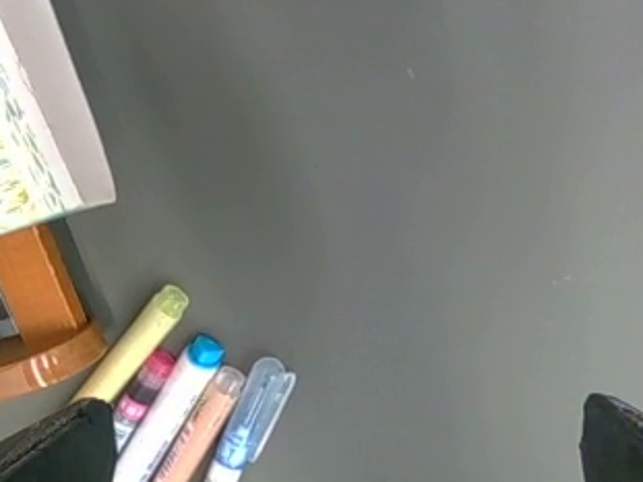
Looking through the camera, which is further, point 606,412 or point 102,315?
point 102,315

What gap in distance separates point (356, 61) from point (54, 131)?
3.59 inches

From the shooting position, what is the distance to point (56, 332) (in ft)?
0.859

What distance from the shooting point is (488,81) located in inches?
9.78

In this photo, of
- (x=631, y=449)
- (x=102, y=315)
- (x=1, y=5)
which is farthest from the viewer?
(x=102, y=315)

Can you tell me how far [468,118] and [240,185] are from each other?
75mm

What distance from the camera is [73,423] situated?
0.421 ft

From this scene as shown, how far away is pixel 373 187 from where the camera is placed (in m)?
0.261

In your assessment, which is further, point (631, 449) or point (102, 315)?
point (102, 315)

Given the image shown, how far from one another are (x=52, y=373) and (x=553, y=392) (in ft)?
0.543

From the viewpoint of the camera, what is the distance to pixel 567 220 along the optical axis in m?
0.256

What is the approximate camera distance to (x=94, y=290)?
0.282 m

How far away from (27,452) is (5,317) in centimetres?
18.6

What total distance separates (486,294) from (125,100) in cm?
13.3

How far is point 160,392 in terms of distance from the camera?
28.0 centimetres

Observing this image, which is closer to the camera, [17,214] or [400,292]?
[17,214]

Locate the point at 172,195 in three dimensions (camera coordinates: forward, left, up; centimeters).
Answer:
(27.0, 4.9, 1.5)

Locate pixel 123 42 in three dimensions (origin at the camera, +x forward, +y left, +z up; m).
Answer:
(0.259, 0.062, 0.061)

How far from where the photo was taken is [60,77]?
23.0 cm

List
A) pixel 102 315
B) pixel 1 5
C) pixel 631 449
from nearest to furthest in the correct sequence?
pixel 631 449
pixel 1 5
pixel 102 315

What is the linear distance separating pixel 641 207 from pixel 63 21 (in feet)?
0.624

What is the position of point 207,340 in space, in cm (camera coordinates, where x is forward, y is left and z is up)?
(27.9, 3.9, -3.5)

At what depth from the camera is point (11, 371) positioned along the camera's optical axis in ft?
0.831
